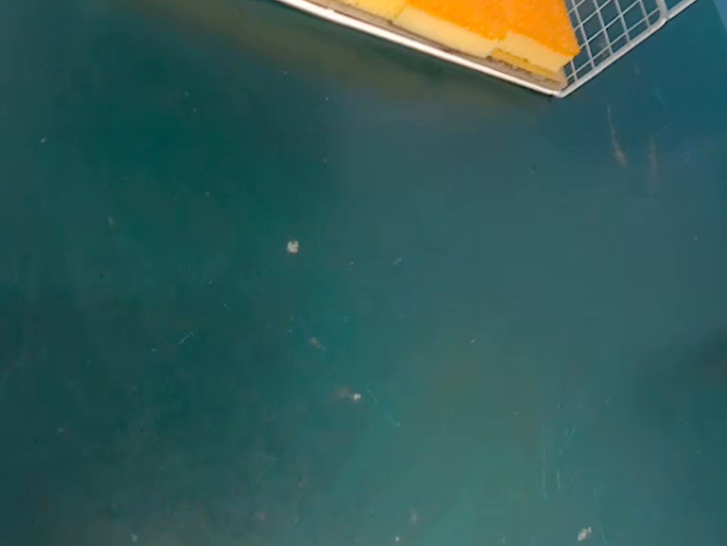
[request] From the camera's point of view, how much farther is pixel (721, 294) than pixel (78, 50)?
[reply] Roughly 0.253 m
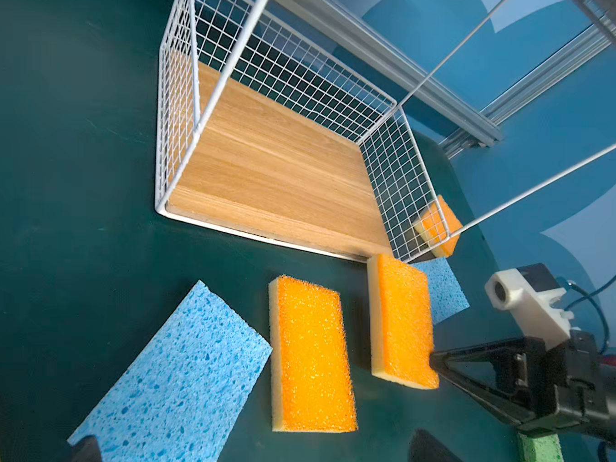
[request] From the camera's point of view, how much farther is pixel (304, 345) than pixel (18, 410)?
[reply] Roughly 0.118 m
